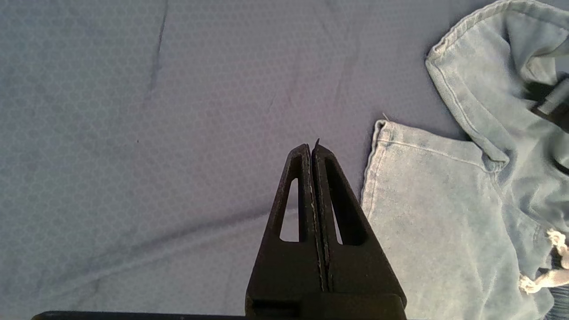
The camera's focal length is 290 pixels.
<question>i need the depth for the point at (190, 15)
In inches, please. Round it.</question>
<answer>10 in.</answer>
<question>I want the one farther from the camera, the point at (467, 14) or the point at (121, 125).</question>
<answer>The point at (467, 14).</answer>
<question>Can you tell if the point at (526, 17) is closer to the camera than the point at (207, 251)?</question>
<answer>No.</answer>
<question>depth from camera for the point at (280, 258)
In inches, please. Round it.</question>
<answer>3 in.</answer>
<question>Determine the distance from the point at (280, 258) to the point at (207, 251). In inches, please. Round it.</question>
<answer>8 in.</answer>
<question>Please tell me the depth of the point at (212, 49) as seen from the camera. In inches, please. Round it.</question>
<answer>10 in.</answer>
